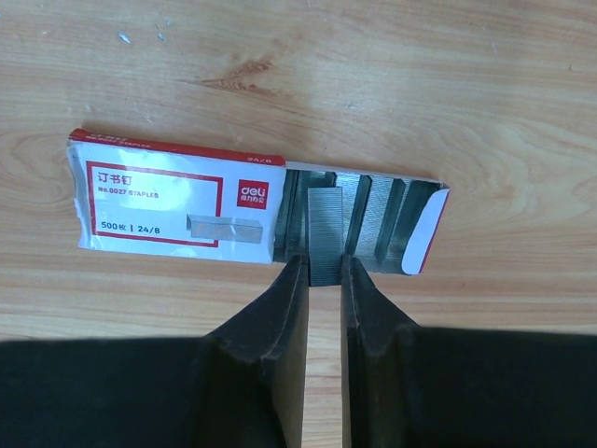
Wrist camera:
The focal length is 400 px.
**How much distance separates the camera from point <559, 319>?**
Depth: 191 mm.

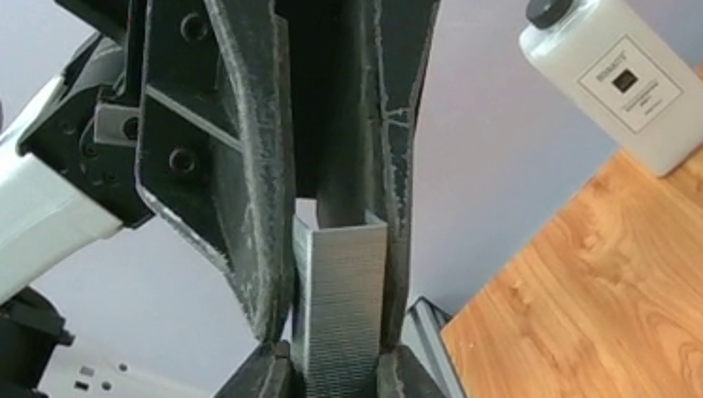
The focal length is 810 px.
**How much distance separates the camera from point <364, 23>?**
Depth: 151 mm.

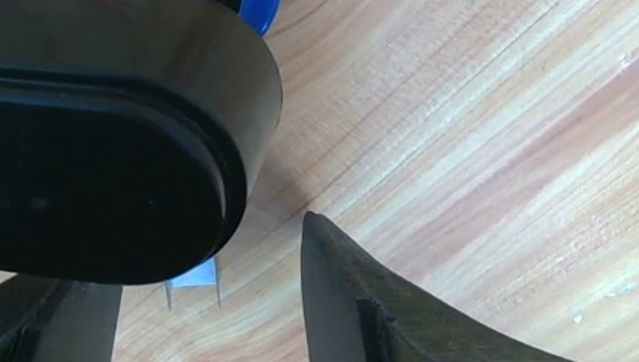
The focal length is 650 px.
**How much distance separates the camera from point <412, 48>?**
Depth: 130 mm.

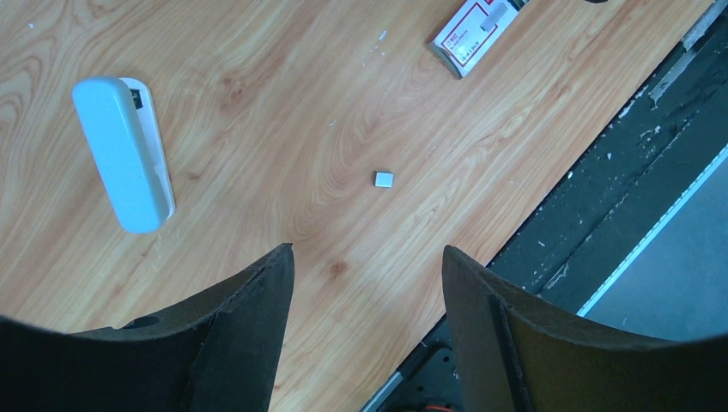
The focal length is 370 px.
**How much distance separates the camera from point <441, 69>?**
Depth: 308 mm.

